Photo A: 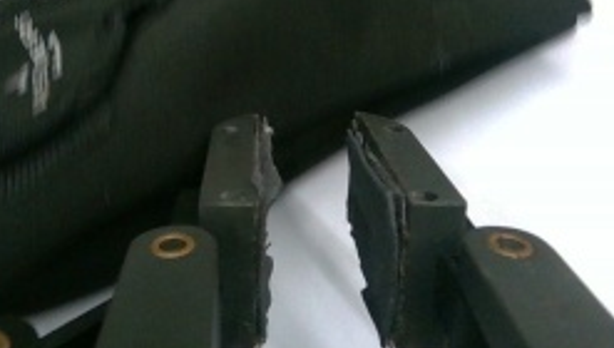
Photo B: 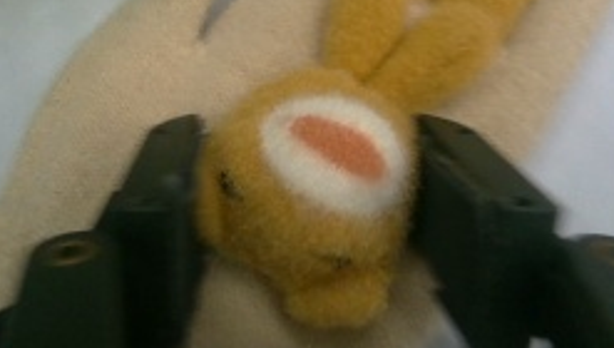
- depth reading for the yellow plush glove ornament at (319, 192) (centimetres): 7.4
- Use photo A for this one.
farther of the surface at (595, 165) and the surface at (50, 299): surface at (595, 165)
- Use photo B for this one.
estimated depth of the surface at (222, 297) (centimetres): 8.0
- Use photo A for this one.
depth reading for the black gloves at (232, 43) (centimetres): 12.8
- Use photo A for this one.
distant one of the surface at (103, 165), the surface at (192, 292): surface at (103, 165)
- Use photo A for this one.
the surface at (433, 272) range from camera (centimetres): 7.8
